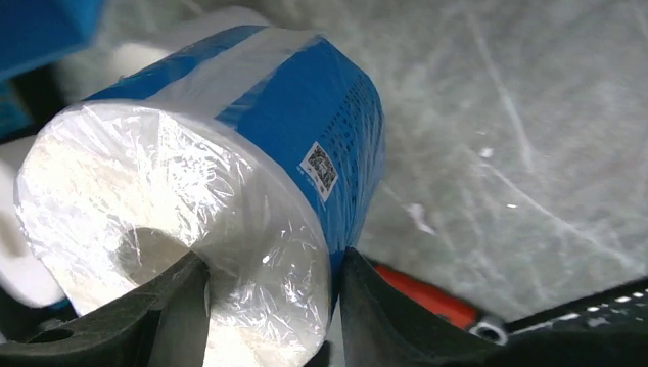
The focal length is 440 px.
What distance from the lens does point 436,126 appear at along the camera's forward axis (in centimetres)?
32.8

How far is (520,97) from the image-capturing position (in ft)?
0.956

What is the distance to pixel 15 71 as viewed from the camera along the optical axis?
1.275 feet

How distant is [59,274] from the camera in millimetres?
147

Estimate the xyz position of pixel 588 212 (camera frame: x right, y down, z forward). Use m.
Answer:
(0.177, 0.020, 0.309)

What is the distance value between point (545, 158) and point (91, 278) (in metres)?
0.281

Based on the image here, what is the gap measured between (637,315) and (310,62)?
317 mm

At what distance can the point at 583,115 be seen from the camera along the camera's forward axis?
0.919 feet

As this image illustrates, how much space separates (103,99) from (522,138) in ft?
0.880

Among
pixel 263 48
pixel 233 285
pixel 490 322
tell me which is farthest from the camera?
pixel 490 322

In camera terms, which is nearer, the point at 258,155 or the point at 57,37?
the point at 258,155

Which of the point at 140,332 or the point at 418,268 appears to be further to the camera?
the point at 418,268

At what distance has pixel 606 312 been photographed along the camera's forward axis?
0.341m

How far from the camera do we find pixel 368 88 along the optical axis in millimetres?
200

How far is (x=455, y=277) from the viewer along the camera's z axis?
15.46 inches

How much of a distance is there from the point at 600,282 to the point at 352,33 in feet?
0.835

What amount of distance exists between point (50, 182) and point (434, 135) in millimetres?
263

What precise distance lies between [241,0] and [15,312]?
0.450 meters

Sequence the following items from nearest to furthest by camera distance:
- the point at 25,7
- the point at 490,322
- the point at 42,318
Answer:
the point at 490,322 < the point at 25,7 < the point at 42,318

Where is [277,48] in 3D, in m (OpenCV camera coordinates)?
(-0.018, -0.051, 0.167)

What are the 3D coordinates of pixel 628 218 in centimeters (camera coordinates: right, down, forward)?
(19.7, 2.3, 29.9)

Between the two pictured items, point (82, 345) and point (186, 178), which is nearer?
point (82, 345)

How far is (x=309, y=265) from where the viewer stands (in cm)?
12.1
